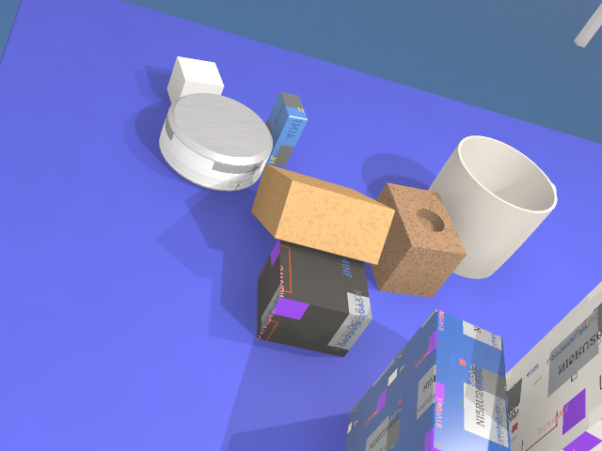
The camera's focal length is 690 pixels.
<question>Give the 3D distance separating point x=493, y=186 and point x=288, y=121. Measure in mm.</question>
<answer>198 millimeters.</answer>
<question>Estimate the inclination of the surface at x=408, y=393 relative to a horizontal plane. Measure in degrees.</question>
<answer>90°.</answer>
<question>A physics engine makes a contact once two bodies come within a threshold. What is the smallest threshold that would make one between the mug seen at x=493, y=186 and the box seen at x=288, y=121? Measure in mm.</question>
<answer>118 millimeters.</answer>
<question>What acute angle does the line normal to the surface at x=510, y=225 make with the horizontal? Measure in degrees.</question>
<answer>0°.</answer>
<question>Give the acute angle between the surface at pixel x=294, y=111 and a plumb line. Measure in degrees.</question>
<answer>89°.</answer>
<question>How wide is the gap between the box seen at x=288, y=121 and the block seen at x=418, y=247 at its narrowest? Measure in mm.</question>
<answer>82 millimeters.</answer>
